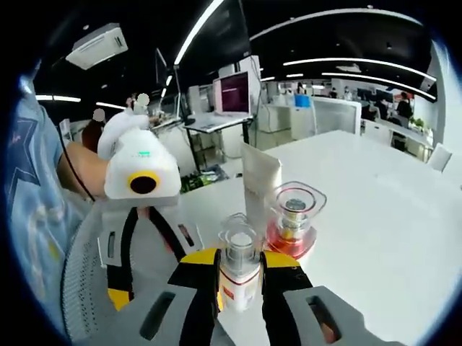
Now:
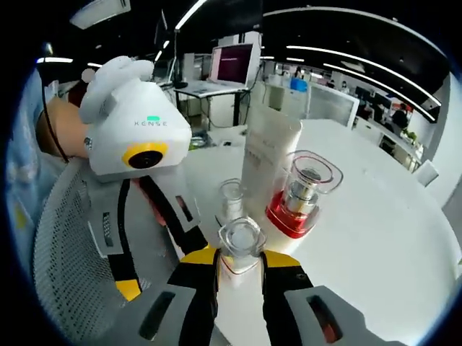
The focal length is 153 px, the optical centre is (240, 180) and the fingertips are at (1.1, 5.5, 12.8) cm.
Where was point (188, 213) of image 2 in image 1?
[189, 239]
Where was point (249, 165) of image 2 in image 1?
[249, 199]
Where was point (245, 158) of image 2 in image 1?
[245, 193]
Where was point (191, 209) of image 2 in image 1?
[193, 236]
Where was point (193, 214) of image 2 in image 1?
[195, 240]
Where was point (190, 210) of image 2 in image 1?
[192, 237]
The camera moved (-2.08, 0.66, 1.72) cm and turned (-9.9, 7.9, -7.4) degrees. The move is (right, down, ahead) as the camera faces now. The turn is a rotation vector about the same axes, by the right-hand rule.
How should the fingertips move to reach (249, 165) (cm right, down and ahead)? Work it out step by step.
In image 1: (249, 199)
Lens distortion: small
With the camera's turn undone = (249, 199) rotated by (9.9, -7.9, 7.4) degrees = (227, 172)
Disparity in x = 227 - 249 = -22 px
Pixels from centre = 227 - 240 = -13 px
Depth = (focal length × move right - pixels from centre × move ahead) / disparity = (153 × (-2.08) - (-13) × 1.72) / (-22) = (-318.24 - (-22.36)) / (-22) = -295.88 / (-22) = 13.4 cm
Right of the camera = (x - centre x) × depth / focal length = (249 - 240) × 13.4 / 153 = 0.8 cm
Down from the camera = (y - centre y) × depth / focal length = (165 - 180) × 13.4 / 153 = -1.3 cm
Offset = (right, down, depth) - fingertips = (0.8, -1.3, 13.4) - (1.1, 5.5, 12.8) = (-0.3, -6.8, 0.6) cm
Between the fingers? no
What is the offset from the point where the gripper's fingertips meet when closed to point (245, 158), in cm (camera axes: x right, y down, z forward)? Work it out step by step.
In image 1: (245, 193)
Lens distortion: small
With the camera's turn undone = (245, 193) rotated by (9.9, -7.9, 7.4) degrees = (224, 166)
Disparity in x = 224 - 245 = -21 px
Pixels from centre = 224 - 240 = -16 px
Depth = (focal length × move right - pixels from centre × move ahead) / disparity = (153 × (-2.08) - (-16) × 1.72) / (-21) = (-318.24 - (-27.52)) / (-21) = -290.72 / (-21) = 13.8 cm
Right of the camera = (x - centre x) × depth / focal length = (245 - 240) × 13.8 / 153 = 0.5 cm
Down from the camera = (y - centre y) × depth / focal length = (158 - 180) × 13.8 / 153 = -2.0 cm
Offset = (right, down, depth) - fingertips = (0.5, -2.0, 13.8) - (1.1, 5.5, 12.8) = (-0.6, -7.5, 1.0) cm
Between the fingers? no
